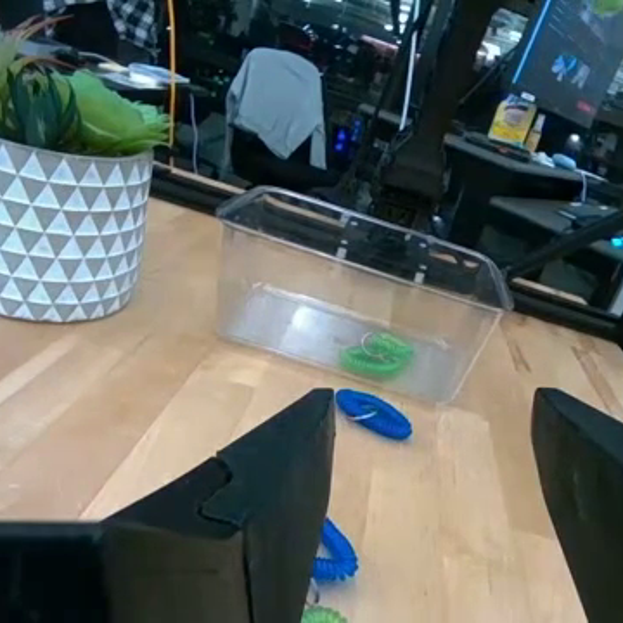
Which direction, left or right, in the camera's frame, would you tell someone to slide the potted plant so it sits level with the gripper side to side?
Answer:
right
If the camera pans left, will the white patterned pot @ (x=45, y=208) drift toward the middle of the frame?
Answer:
yes
To push the white patterned pot @ (x=45, y=208) off the nearer of the photo's left and right edges, which side of it do I poke, right or left?
Answer:
right
